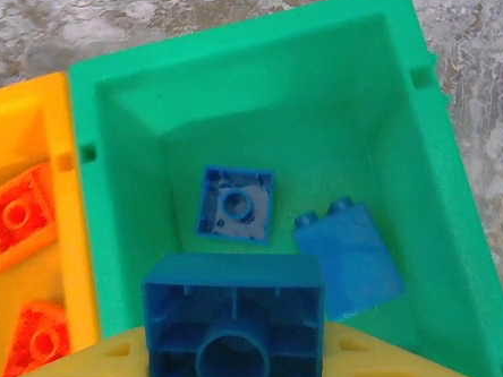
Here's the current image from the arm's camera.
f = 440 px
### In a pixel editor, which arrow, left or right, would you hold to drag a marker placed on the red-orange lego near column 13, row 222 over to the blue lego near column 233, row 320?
right

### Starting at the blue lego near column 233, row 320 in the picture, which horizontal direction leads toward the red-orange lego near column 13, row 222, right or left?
left

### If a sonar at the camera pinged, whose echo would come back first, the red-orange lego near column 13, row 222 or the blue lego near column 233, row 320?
the blue lego

